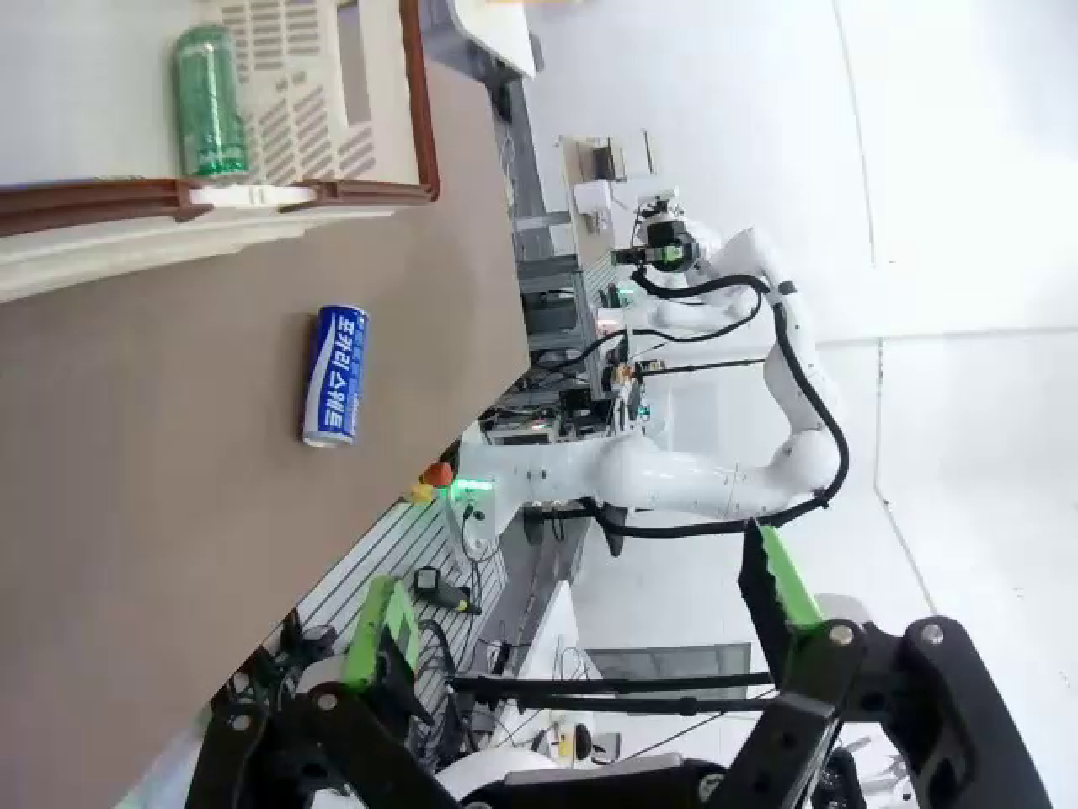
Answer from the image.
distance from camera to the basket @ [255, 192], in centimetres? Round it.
Roughly 24 cm from the viewpoint.
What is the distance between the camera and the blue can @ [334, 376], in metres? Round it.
It's 0.55 m away.
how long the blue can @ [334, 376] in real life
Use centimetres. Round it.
That's around 14 cm.
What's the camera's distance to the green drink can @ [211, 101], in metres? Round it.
That's 0.38 m.
